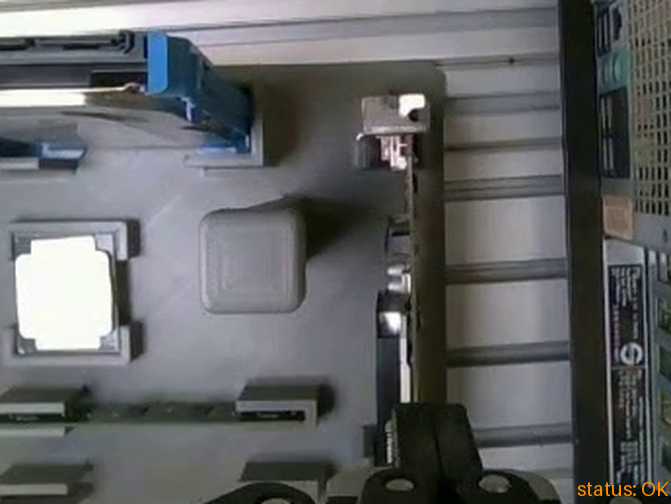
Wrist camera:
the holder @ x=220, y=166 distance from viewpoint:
32.3 cm
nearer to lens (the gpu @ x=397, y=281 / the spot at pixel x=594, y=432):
the gpu @ x=397, y=281
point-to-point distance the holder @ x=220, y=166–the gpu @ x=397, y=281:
9.3 cm
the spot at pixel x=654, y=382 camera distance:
34.1 cm
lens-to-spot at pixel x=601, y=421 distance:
34.7 cm
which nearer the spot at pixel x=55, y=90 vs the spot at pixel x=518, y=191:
the spot at pixel x=55, y=90
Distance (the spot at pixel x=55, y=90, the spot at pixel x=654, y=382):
27.6 cm
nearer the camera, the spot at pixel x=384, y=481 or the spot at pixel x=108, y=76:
the spot at pixel x=384, y=481
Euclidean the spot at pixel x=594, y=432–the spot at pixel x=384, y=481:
26.6 cm
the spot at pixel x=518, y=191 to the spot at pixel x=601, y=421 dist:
11.1 cm
